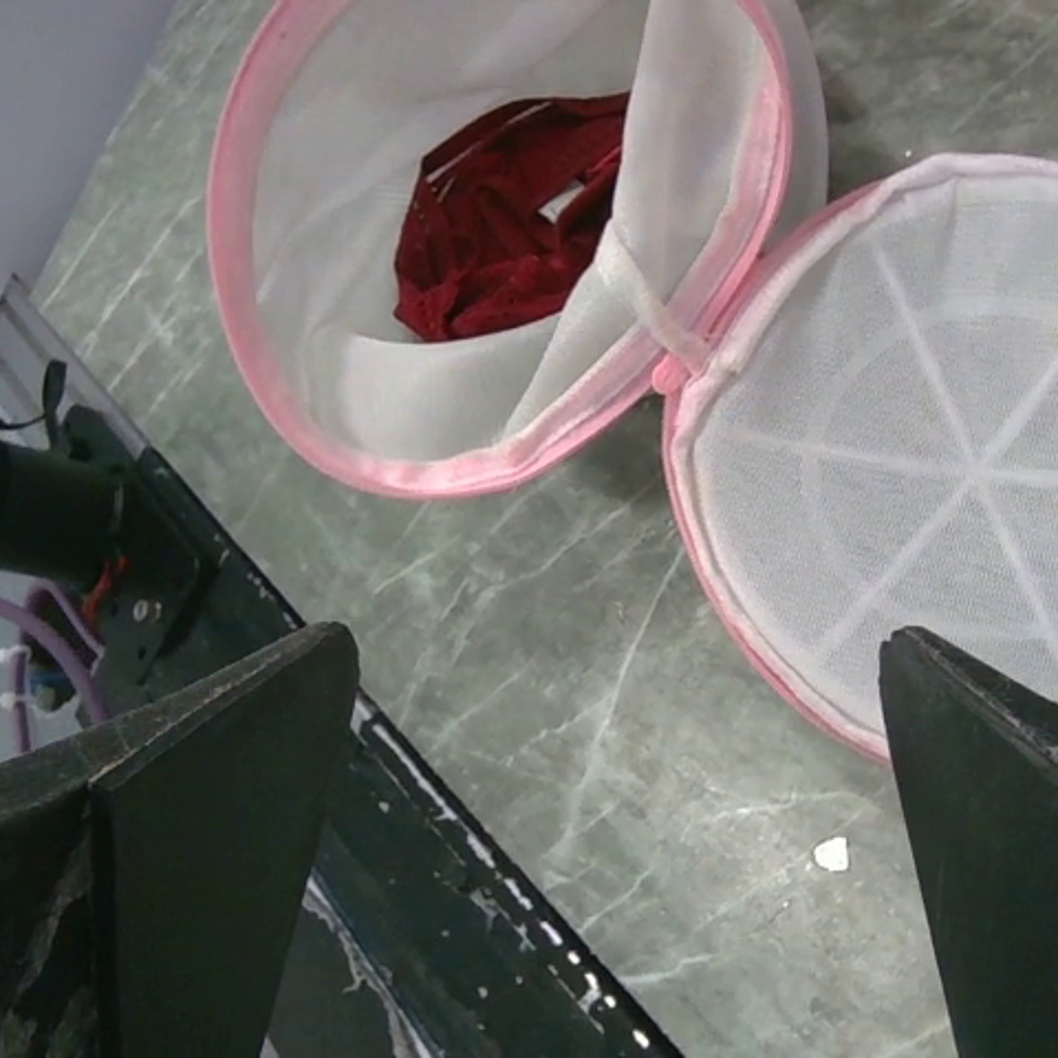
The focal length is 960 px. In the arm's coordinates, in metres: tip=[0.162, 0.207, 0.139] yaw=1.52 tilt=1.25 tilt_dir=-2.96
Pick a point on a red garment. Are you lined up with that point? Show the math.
Red garment: pixel (497, 276)
Spot straight below the gripper: (916, 719)
Gap right in the image ≈ -0.093 m
Gap up in the image ≈ 0.129 m
Image right, in the arm's axes = (cos(yaw), sin(yaw)) = (cos(1.52), sin(1.52)) = (0.051, 0.999)
Image up, in the arm's axes = (-sin(yaw), cos(yaw)) = (-0.999, 0.051)
Move = gap right × image right + gap up × image up = -0.093 × (0.051, 0.999) + 0.129 × (-0.999, 0.051) = (-0.134, -0.086) m
Goal = tip + move = (0.162, 0.207) + (-0.134, -0.086) = (0.028, 0.121) m
Length of the move = √((-0.134)² + (-0.086)²) = 0.159 m
Lined up (within 0.02 m)? 0.159 ≥ 0.02, so no
